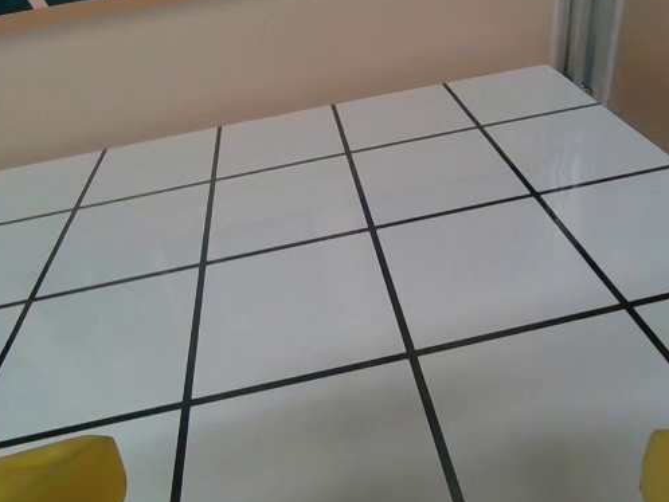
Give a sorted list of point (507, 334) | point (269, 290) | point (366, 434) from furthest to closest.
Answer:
point (269, 290), point (507, 334), point (366, 434)

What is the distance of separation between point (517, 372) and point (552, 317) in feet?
0.119

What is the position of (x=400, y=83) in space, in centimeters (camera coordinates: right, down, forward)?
(6.1, -15.2, 48.5)

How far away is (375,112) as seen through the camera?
0.442 meters

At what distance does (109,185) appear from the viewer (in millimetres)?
411

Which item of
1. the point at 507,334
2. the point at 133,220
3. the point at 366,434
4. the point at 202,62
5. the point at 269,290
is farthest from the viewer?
the point at 202,62

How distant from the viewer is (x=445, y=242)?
28.9cm

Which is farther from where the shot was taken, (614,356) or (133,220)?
(133,220)

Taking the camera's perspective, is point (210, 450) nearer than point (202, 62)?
Yes

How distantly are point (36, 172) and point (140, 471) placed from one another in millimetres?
333

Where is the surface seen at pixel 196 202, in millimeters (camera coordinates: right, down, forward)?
(-93, -33, 370)

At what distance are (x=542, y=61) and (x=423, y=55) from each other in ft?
0.383

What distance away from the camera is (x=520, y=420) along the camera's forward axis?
0.637 feet

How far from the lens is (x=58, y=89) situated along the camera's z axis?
45.2cm

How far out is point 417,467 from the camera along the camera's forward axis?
0.187 m

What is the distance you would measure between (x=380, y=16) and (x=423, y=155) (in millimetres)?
155

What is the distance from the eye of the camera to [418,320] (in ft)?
0.806

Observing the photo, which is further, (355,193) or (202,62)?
(202,62)

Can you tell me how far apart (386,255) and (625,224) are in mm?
129

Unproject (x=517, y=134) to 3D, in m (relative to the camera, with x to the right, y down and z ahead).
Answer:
(0.130, -0.083, 0.371)

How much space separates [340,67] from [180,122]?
0.489 feet

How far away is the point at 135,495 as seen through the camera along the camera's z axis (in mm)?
200

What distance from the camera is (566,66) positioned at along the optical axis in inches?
18.75
